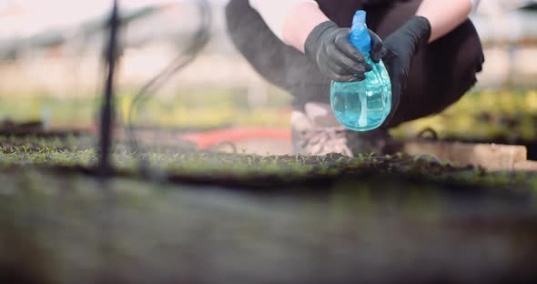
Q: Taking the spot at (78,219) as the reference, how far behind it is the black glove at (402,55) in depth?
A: approximately 307 millimetres
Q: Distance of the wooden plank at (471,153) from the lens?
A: approximately 1212 millimetres
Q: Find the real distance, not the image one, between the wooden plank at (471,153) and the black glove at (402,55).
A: approximately 297 millimetres
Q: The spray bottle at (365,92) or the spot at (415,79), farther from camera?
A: the spot at (415,79)
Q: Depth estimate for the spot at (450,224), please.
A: approximately 673 millimetres
